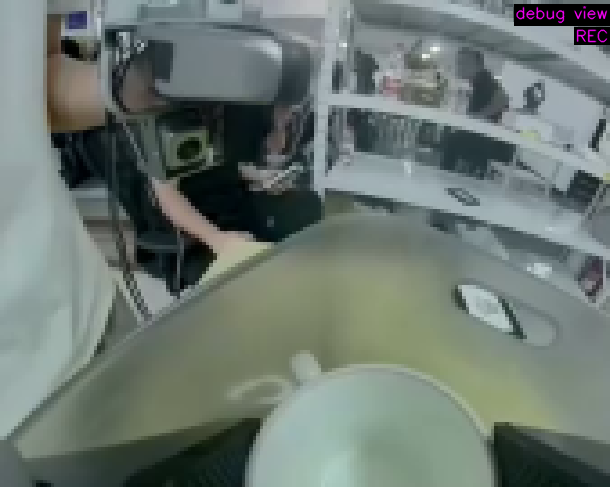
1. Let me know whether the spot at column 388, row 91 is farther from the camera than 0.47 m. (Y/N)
Y
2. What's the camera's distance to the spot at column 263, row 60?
Around 0.09 m.
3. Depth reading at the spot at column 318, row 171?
1.23 m from the camera.
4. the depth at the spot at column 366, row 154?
Around 1.62 m.
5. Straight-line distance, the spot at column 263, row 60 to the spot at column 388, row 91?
About 1.14 m apart.
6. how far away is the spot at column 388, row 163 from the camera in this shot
1.53 m.
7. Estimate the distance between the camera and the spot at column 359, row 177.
It's 1.30 m away.
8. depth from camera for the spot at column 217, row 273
0.51 m.
